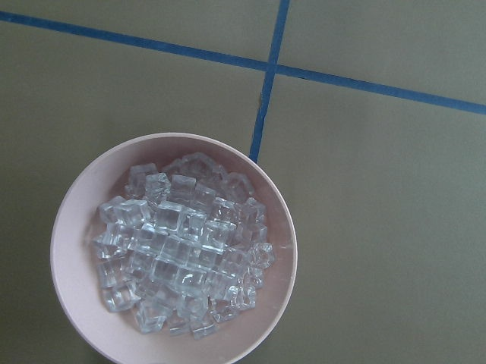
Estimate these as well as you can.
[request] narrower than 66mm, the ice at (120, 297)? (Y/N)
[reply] Y
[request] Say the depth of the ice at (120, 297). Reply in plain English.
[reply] Looks like 334mm.
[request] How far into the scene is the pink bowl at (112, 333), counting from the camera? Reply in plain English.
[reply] Looks like 313mm.
